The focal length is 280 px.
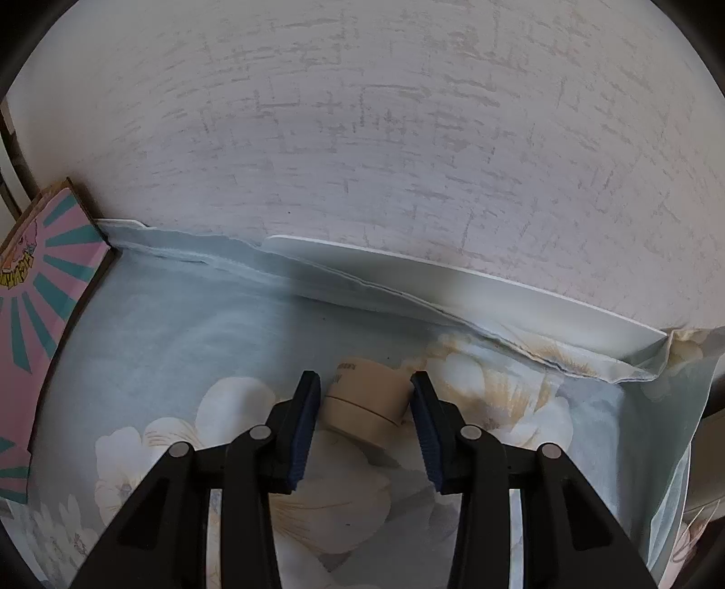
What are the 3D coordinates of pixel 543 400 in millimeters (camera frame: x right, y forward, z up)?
(102, 124, -52)

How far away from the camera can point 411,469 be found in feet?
0.381

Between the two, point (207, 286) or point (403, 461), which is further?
point (207, 286)

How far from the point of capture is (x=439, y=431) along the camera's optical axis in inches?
2.94

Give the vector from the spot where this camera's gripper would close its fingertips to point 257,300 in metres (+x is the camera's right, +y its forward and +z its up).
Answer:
(-0.066, 0.040, 0.041)

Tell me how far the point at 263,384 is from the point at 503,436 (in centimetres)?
13.0

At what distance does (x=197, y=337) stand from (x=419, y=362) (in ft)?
0.454

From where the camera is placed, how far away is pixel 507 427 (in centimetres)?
12.0

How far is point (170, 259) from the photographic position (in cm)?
19.5

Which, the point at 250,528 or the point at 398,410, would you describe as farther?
the point at 398,410

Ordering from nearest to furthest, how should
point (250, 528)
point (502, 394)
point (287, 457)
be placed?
point (250, 528)
point (287, 457)
point (502, 394)

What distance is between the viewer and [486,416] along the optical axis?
12.4 cm

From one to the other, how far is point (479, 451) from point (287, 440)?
5.3cm

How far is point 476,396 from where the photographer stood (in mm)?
129

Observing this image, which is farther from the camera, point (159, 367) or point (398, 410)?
point (159, 367)

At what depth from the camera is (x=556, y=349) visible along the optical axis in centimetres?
13.1

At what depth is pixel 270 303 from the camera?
167 mm

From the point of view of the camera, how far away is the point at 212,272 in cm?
18.4

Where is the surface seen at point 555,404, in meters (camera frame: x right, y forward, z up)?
(0.111, 0.121, -0.055)

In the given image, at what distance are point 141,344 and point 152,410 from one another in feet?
0.177

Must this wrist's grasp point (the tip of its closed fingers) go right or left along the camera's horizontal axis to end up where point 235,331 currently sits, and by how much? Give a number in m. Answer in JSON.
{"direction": "left", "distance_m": 0.077}

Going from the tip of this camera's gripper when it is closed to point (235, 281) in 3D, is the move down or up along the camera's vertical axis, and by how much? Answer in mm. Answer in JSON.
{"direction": "up", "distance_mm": 54}

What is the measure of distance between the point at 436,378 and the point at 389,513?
0.239 feet

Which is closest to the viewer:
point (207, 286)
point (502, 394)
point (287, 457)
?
point (287, 457)

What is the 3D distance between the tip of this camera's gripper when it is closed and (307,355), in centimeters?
3.7

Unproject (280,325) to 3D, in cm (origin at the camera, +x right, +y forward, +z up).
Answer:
(-4.6, 15.9, -1.1)

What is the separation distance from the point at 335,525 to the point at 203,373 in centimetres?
11.3
